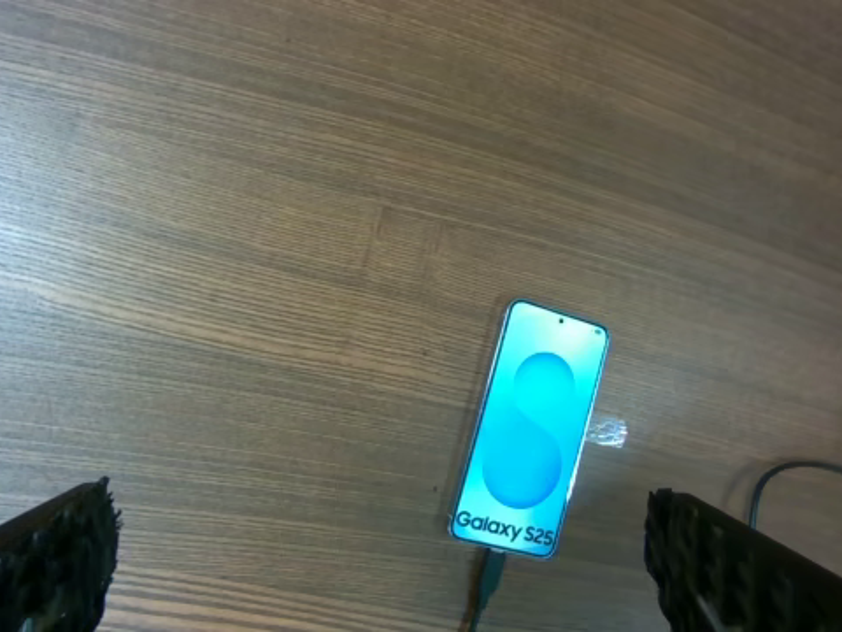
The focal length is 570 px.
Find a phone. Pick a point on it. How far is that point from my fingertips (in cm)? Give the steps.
Where the fingertips would meet: at (386, 519), depth ≈ 9.5 cm
Phone: at (553, 344), depth ≈ 34.6 cm
Forward = object depth - fingertip depth = 34.6 - 9.5 = 25.1 cm
Right of the fingertips ≈ 9.9 cm
Down from the fingertips ≈ -1.7 cm
Total distance = √(forward² + right² + down²) = √(25.1² + 9.9² + (-1.7)²) = 27.0 cm
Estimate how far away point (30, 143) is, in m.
0.286
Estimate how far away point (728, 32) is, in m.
0.392
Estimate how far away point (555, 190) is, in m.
0.357
